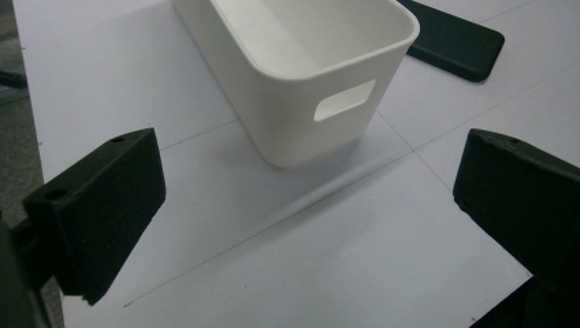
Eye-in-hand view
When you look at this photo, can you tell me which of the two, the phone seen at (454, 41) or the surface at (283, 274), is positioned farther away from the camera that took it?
My answer is the phone seen at (454, 41).

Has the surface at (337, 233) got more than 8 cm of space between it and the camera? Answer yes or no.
yes

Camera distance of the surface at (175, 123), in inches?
Looks like 9.3 in.

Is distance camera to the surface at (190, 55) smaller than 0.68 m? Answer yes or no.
yes

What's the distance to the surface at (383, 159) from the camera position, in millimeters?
That's 227 mm.

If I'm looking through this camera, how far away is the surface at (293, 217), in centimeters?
I'd say 19.9 cm.

